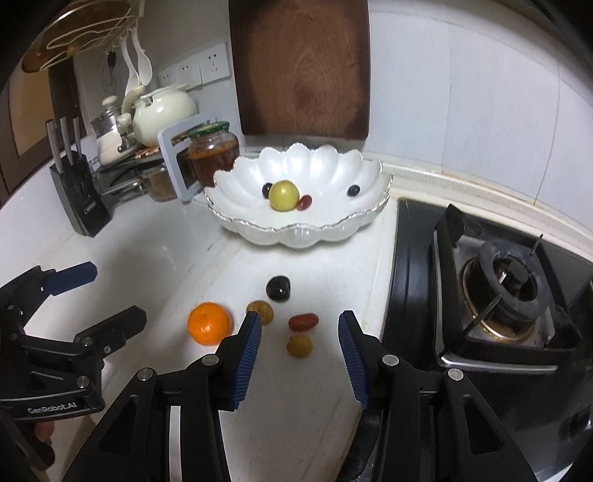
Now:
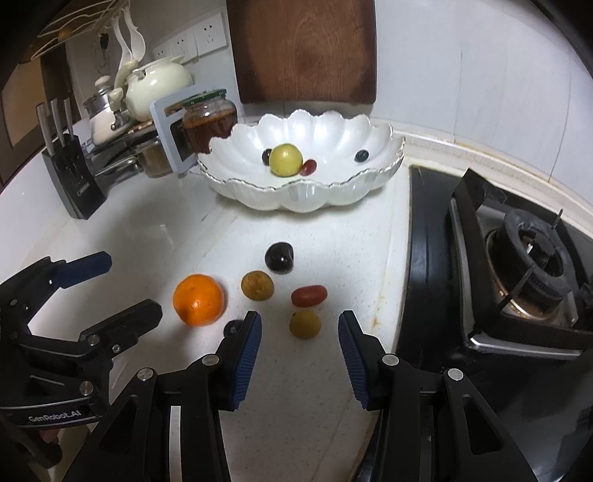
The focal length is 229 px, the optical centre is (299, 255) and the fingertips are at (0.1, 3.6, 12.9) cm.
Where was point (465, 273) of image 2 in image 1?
[439, 301]
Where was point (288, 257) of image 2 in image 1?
[285, 288]
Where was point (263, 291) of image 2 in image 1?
[264, 318]
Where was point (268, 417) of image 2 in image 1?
[268, 421]
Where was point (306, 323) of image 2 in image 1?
[301, 345]
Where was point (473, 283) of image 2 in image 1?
[445, 311]
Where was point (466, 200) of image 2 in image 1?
[445, 235]
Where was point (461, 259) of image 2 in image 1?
[438, 288]
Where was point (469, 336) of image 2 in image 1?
[439, 356]
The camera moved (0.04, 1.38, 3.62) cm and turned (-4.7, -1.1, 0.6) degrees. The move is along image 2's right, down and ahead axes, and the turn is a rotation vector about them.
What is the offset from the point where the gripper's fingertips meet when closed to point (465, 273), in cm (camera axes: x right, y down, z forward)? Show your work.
Same point in image 1: (439, 301)
Lens distortion: too large to triangulate
Estimated depth ≈ 17.2 cm
Right of the camera ≈ 15.5 cm
Down from the camera ≈ 1.7 cm
Offset = (right, down, depth) - fingertips = (15.5, 1.7, 17.2) - (0.1, 3.6, 12.9) = (15.4, -1.9, 4.3) cm
Between the fingers? no
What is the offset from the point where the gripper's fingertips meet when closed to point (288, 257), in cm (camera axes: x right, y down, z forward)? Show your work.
Same point in image 1: (285, 288)
Lens distortion: too large to triangulate
Estimated depth ≈ 20.2 cm
Right of the camera = (x - centre x) × depth / focal length = (288 - 299) × 20.2 / 229 = -1.0 cm
Down from the camera = (y - centre y) × depth / focal length = (257 - 255) × 20.2 / 229 = 0.2 cm
Offset = (right, down, depth) - fingertips = (-1.0, 0.2, 20.2) - (0.1, 3.6, 12.9) = (-1.1, -3.4, 7.3) cm
Between the fingers? no
